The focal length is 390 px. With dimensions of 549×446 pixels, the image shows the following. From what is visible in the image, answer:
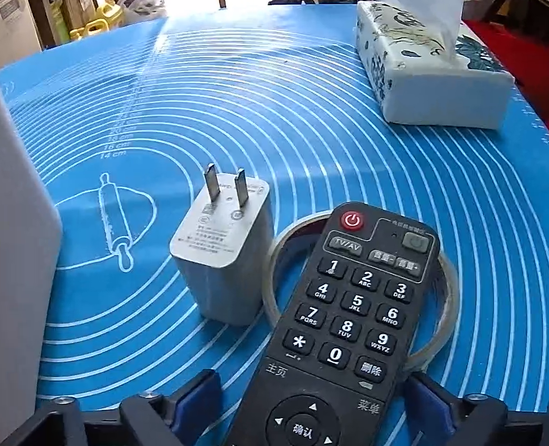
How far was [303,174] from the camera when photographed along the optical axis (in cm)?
23.0

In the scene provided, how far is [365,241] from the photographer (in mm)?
152

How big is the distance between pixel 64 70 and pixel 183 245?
37.1cm

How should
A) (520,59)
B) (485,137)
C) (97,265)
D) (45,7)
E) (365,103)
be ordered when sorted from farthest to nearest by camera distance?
(45,7), (520,59), (365,103), (485,137), (97,265)

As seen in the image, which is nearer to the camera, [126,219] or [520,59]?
[126,219]

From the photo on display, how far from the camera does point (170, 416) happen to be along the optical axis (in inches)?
3.63

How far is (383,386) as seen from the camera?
12.1 cm

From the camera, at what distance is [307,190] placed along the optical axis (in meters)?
0.222

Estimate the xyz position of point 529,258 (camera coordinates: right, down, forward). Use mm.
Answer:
(139, 15, 182)

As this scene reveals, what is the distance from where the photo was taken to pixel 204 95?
299mm

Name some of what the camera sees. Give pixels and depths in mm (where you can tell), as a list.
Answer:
- blue baking mat [320,129]: 258 mm
- clear tape roll [441,324]
- tissue box [425,72]: 221 mm
- white plug adapter [223,250]: 139 mm
- black remote [336,334]: 133 mm

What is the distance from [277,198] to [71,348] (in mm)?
136

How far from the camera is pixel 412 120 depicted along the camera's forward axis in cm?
25.1

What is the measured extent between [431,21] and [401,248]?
173 millimetres

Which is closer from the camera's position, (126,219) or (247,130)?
(126,219)

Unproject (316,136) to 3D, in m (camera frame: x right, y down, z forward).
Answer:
(0.026, -0.057, 0.253)

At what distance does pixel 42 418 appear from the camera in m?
0.073

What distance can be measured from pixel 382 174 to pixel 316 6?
30.9 cm
